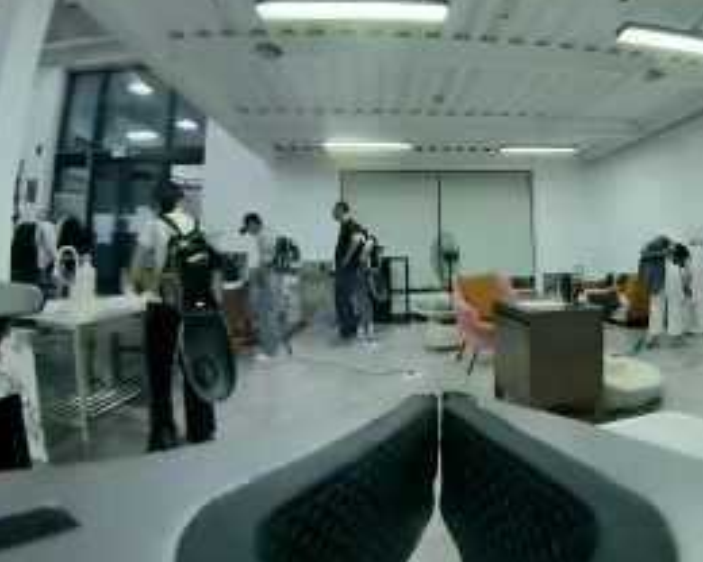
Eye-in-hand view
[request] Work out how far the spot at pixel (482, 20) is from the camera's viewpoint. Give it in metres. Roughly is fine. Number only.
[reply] 2.61
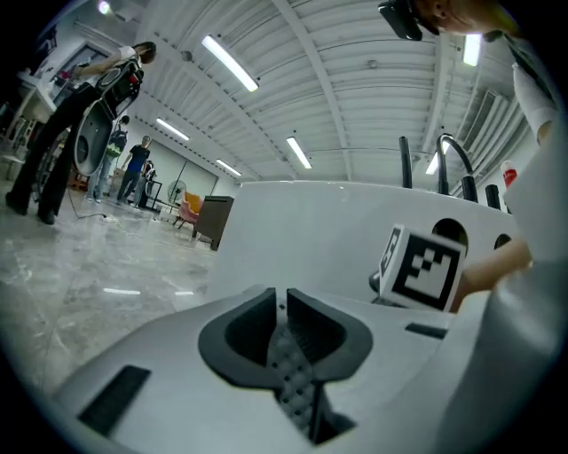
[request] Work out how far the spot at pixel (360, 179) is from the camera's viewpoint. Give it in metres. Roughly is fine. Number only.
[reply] 3.94
